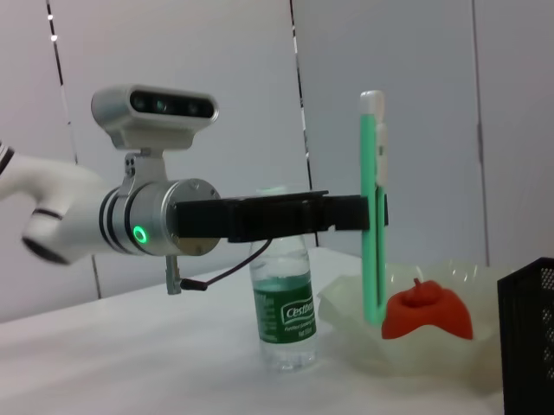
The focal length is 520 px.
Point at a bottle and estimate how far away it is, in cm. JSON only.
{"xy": [280, 272], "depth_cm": 51.2}
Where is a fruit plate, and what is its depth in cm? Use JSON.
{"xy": [429, 350], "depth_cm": 44.4}
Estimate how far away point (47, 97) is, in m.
0.831
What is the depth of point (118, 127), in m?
0.404
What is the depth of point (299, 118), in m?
1.002
